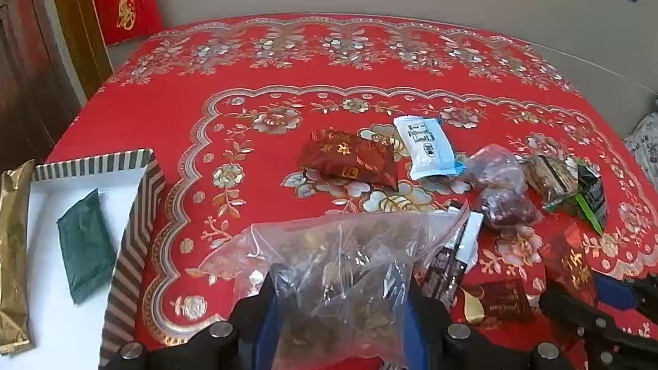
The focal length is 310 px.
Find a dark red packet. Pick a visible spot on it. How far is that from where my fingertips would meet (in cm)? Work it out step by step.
Where the fingertips would meet: at (337, 275), depth ≈ 13.1 cm
Dark red packet: at (337, 153), depth ≈ 23.3 cm
Forward = object depth - fingertip depth = 23.3 - 13.1 = 10.2 cm
Right of the fingertips ≈ 0.0 cm
Down from the fingertips ≈ -6.7 cm
Total distance = √(forward² + right² + down²) = √(10.2² + 0.0² + (-6.7)²) = 12.2 cm
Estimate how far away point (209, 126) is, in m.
0.283
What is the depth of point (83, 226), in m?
0.182
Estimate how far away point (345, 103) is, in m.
0.317
